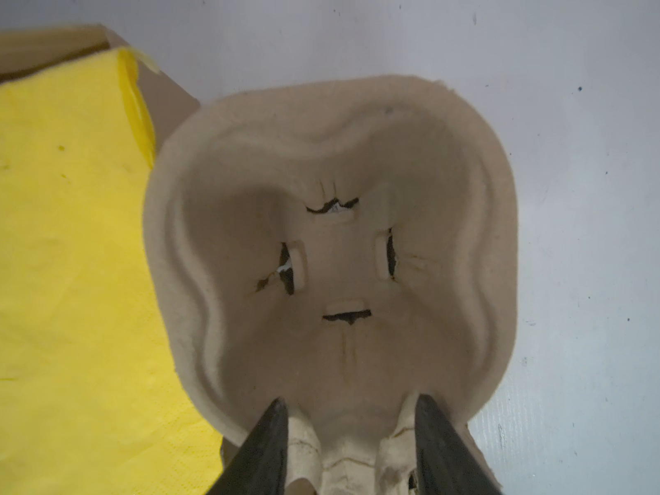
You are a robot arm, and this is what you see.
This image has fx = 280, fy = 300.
Tell me how far it is between the spot at pixel <387, 108> and the spot at pixel <584, 444>. Give it in metres.
=> Somewhere around 0.233 m.
What's the distance from my viewpoint to the spot at pixel <74, 273> (metres)?
=> 0.115 m from the camera.
Between the spot at pixel <584, 444> and the spot at pixel <15, 322>, which is further from where the shot was taken?
=> I'd go with the spot at pixel <584, 444>.
